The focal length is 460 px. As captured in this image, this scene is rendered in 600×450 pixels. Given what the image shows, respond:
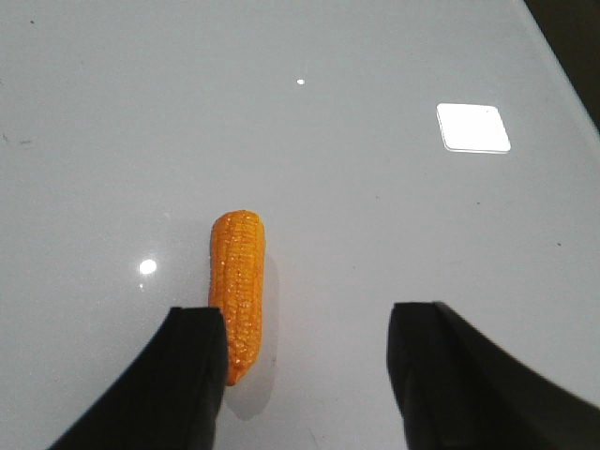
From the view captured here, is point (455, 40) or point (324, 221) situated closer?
point (324, 221)

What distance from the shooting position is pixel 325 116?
0.51 meters

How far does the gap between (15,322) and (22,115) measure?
0.777 ft

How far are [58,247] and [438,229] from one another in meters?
0.33

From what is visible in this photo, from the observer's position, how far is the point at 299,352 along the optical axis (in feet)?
1.14

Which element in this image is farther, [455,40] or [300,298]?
[455,40]

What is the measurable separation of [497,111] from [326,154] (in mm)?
216

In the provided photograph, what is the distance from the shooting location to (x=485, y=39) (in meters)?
0.63

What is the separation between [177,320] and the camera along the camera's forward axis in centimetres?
10.5

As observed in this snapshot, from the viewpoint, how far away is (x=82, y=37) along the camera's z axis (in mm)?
570

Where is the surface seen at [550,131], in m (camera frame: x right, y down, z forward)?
(0.283, -0.092, 0.519)

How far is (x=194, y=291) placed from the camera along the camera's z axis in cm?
37.2

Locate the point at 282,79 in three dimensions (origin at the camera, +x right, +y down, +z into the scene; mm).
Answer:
(-17, -159, 545)

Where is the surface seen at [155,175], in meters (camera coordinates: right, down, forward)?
(-0.135, -0.037, 0.442)

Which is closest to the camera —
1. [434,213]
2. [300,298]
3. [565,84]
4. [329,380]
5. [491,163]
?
[329,380]

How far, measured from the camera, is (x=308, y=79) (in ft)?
1.80

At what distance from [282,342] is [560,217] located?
294mm

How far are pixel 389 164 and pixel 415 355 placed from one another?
390 mm

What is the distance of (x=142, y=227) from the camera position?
0.41 metres

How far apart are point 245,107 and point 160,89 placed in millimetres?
98

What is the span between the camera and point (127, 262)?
0.38 m

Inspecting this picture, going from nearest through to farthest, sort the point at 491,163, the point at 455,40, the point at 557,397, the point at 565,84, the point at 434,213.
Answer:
the point at 557,397 < the point at 434,213 < the point at 491,163 < the point at 565,84 < the point at 455,40

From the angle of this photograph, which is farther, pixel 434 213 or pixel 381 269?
pixel 434 213
